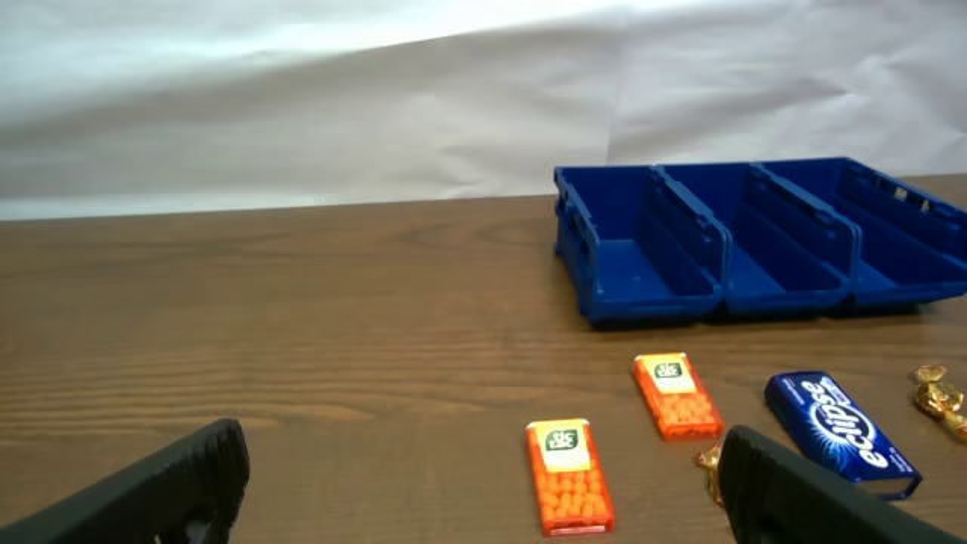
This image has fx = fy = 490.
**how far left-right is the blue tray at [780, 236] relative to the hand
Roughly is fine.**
Right by 25 cm

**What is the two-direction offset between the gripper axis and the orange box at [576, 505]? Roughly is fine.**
Right by 5 cm, down by 15 cm

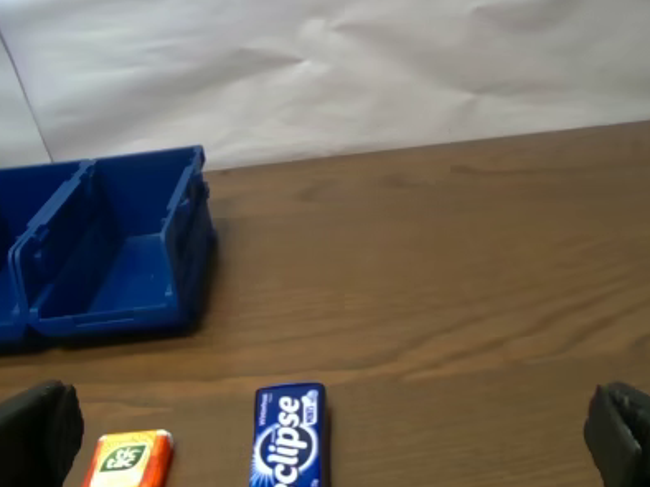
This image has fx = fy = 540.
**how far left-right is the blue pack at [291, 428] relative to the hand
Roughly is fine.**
Left by 3 cm

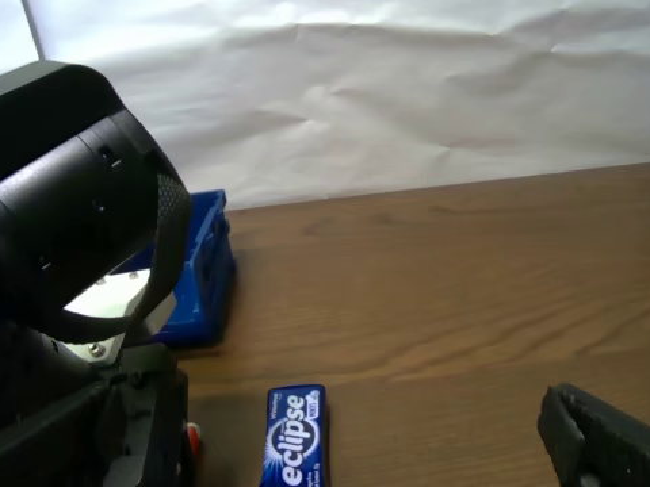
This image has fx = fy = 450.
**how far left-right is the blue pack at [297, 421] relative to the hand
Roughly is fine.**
Left by 3 cm

